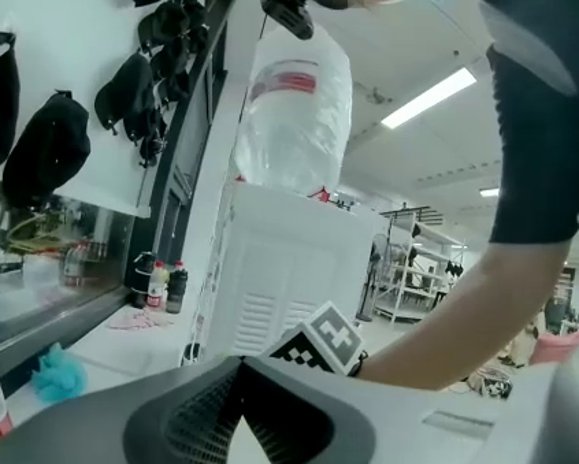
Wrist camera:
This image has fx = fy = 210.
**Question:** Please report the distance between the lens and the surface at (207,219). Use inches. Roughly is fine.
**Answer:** 69 inches.

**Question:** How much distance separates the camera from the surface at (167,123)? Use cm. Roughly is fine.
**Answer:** 83 centimetres.

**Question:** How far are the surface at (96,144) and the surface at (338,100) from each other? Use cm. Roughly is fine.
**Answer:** 63 centimetres.

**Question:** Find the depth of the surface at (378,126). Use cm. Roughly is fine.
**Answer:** 288 centimetres.

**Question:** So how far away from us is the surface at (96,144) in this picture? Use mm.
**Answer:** 400 millimetres.

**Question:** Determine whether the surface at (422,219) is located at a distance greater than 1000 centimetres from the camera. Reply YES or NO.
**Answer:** NO.

